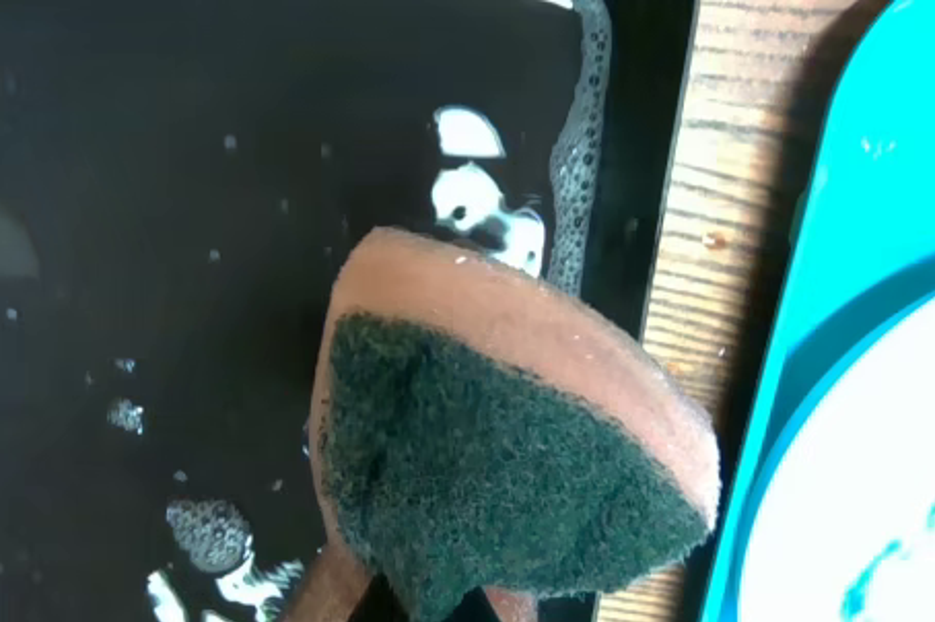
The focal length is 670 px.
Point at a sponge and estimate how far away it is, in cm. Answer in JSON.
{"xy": [513, 450], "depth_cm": 8.3}
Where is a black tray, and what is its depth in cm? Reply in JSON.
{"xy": [101, 268], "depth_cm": 17.2}
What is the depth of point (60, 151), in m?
0.17
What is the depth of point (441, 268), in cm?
9.1
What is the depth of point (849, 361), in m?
0.18
